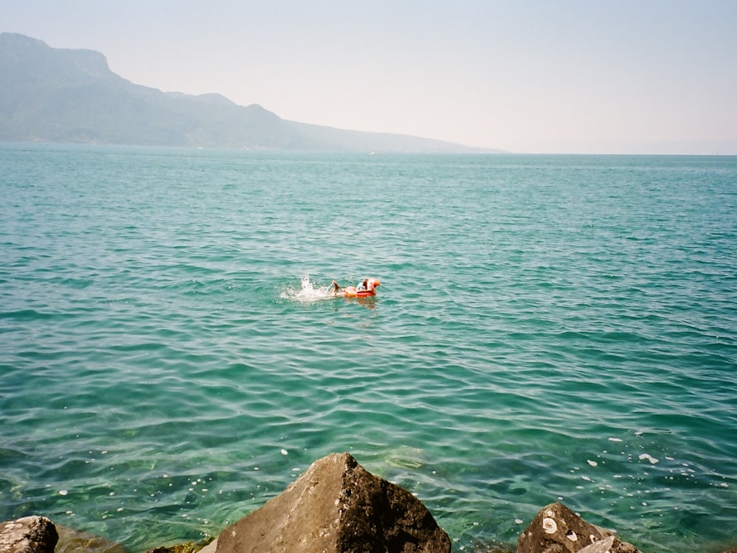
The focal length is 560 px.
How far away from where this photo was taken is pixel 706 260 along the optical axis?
112 ft

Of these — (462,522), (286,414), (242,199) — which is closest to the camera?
(462,522)

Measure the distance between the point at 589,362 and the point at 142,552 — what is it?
1357 cm

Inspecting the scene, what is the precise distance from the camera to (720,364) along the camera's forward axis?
17324 millimetres

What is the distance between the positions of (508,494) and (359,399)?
4.79m

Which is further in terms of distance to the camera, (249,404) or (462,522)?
(249,404)

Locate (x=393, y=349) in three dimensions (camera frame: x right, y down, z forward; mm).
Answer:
(806, 2342, 17979)

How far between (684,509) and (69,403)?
43.5ft

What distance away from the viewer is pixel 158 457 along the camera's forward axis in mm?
11147

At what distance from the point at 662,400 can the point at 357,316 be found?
35.4 feet

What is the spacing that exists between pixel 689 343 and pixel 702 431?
6.76m

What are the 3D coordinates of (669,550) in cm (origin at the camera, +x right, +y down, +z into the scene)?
(490, 446, 928)

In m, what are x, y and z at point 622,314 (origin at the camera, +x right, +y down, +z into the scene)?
(9.97, 1.51, 22.37)

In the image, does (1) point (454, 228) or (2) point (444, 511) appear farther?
(1) point (454, 228)

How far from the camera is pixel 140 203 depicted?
57421 mm

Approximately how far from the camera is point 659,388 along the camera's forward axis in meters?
15.6

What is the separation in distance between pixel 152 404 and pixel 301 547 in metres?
8.89

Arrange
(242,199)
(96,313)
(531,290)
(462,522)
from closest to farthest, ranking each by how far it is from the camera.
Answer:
(462,522)
(96,313)
(531,290)
(242,199)

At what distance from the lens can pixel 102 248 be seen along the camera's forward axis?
32.1m

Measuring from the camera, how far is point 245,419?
13.0 m

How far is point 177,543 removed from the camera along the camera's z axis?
28.4 ft

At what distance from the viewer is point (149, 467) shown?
1076 cm

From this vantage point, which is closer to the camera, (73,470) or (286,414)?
(73,470)
